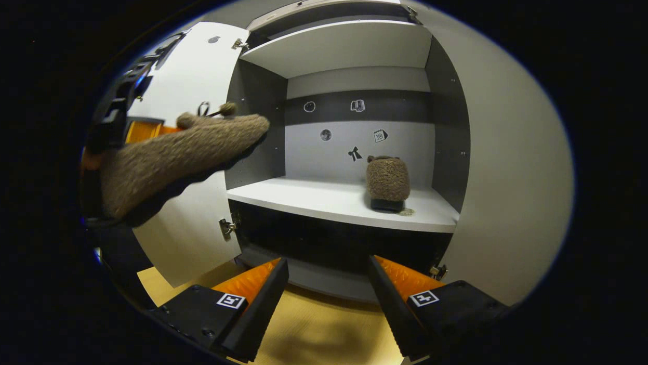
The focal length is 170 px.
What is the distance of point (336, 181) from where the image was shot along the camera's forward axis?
489 mm

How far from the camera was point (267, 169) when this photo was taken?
1.689 feet

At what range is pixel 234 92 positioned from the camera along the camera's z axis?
0.34m

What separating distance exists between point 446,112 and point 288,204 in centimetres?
40.2

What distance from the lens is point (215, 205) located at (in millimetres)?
327

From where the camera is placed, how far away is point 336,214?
0.24 m

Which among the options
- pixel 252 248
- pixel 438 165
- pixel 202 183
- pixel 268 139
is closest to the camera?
pixel 202 183

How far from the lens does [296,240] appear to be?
480 millimetres

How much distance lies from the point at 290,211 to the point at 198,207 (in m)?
0.22

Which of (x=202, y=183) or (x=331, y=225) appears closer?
(x=202, y=183)

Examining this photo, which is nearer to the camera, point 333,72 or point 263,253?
point 263,253

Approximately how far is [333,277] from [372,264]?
0.829ft

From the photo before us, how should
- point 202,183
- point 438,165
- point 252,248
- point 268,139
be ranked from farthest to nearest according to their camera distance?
point 268,139 → point 252,248 → point 438,165 → point 202,183

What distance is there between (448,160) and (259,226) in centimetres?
55.1

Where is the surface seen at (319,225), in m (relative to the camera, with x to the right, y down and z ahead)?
(-0.015, 0.175, 0.572)

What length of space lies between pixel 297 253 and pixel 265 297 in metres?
0.37

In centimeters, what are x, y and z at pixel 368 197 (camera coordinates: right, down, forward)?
(8.9, 3.4, 31.8)

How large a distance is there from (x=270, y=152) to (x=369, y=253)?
0.47m

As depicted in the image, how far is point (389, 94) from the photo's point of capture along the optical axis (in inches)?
16.16

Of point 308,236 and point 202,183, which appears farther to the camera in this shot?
point 308,236

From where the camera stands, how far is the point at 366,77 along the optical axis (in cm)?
42.6

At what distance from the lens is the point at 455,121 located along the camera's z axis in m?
0.22

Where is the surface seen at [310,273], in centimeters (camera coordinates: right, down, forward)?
(-3.3, 24.2, 33.2)
